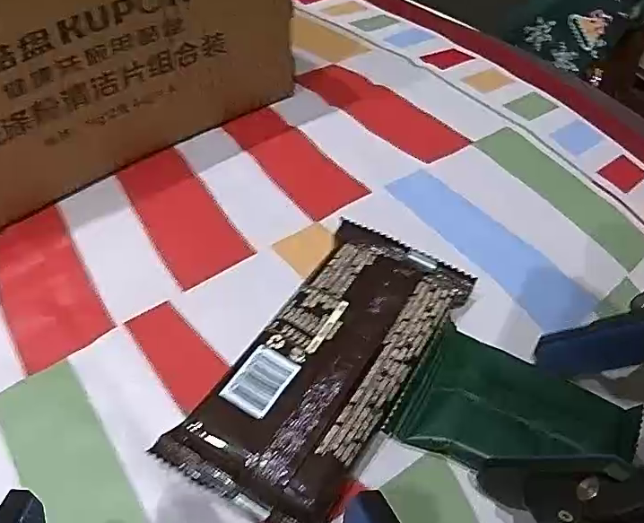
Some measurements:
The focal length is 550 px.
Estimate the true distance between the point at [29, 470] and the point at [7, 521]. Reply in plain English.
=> Measured in 3D, the distance from the point at [29, 470] to the point at [7, 521] is 9.2 centimeters.
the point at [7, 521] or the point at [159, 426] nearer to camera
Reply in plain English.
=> Between the point at [7, 521] and the point at [159, 426], the one more in the foreground is the point at [7, 521].
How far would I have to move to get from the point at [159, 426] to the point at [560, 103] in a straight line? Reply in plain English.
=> Going straight from the point at [159, 426] to the point at [560, 103] covers 32.9 centimeters.
